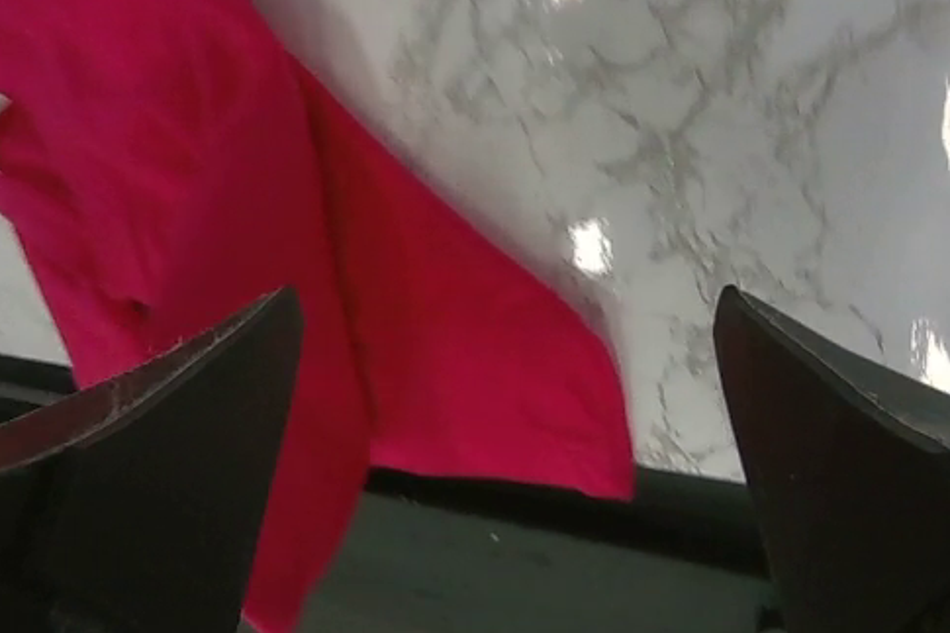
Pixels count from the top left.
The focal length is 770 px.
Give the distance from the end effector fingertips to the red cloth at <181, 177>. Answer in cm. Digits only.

19.8

